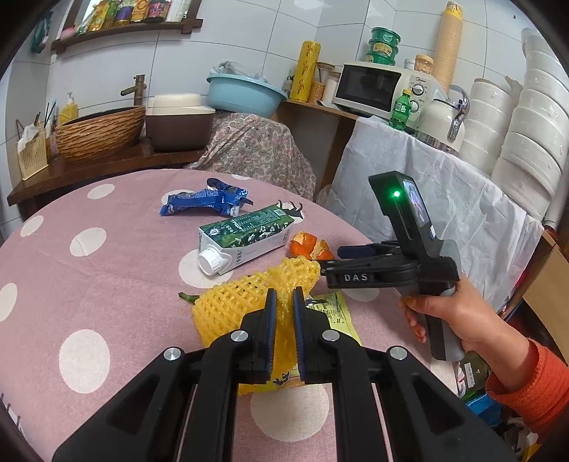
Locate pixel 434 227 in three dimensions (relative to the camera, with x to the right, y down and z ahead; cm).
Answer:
(42.2, -3.0, 51.3)

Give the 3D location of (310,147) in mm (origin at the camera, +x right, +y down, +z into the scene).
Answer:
(144, -532, 1193)

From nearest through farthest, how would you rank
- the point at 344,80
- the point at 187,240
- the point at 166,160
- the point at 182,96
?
1. the point at 187,240
2. the point at 182,96
3. the point at 166,160
4. the point at 344,80

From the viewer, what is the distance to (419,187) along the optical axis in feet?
1.805

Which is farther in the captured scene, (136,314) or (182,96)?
(182,96)

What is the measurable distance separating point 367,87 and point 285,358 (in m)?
0.981

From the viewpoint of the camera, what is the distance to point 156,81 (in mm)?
686

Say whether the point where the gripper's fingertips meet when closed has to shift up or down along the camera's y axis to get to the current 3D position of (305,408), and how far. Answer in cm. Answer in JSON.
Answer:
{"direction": "down", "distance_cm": 11.1}

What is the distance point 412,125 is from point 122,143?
38.29 inches

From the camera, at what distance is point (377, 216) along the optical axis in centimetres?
68.7

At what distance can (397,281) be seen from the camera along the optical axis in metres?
0.162

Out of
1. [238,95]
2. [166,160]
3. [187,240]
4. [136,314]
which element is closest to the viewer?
[136,314]

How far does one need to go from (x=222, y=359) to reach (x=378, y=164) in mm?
730

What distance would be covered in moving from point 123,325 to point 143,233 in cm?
15.4

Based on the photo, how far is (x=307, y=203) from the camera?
1.486 ft

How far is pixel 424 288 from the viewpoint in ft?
0.565

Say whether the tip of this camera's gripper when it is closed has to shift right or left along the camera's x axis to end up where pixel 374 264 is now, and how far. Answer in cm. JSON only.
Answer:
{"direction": "right", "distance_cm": 7.8}

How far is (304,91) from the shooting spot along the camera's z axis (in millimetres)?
934

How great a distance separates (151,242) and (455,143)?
0.794 m

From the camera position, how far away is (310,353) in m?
0.070

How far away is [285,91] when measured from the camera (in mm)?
1043

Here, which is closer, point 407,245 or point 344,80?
point 407,245

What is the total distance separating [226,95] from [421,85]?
724 mm

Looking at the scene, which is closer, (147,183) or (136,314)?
(136,314)

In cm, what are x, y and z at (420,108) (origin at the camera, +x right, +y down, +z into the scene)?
(46.4, -44.5, 54.4)

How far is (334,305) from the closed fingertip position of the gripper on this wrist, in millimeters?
128

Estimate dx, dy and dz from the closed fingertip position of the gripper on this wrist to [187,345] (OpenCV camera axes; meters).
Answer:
(-0.091, 0.064, 0.039)
